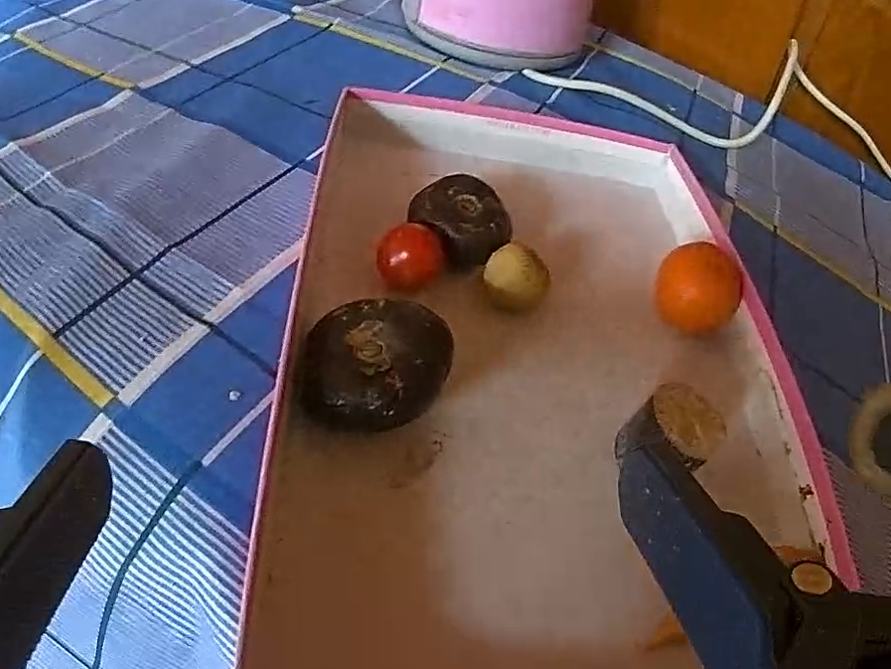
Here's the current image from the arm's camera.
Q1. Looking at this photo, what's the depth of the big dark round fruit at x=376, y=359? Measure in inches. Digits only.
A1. 7.3

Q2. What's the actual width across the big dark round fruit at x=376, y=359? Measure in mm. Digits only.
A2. 46

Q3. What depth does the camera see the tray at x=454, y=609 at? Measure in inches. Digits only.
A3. 6.0

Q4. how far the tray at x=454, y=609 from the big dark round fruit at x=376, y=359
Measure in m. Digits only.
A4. 0.079

